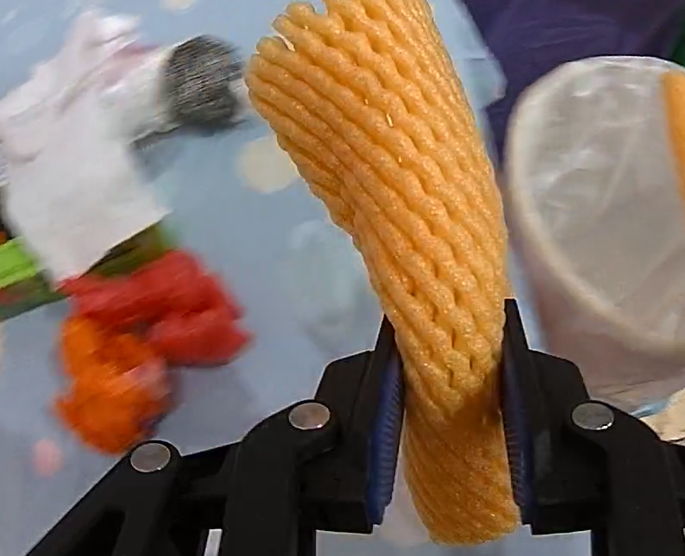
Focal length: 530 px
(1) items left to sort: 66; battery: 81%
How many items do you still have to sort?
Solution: There are 66 items left to sort.
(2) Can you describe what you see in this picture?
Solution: A black gripper holds an orange foam net sleeve over a light blue spotted surface, with a white-lined bin on the right and crumpled red, orange and white items on the left.
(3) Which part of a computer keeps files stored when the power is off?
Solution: The storage drive.
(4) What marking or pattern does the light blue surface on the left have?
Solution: It has pale round spots on it.
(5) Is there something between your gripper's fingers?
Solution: Yes, there is.
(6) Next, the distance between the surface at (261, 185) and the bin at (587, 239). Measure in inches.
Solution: The straight-line distance between the surface at (261, 185) and the bin at (587, 239) is 14.2 inches.
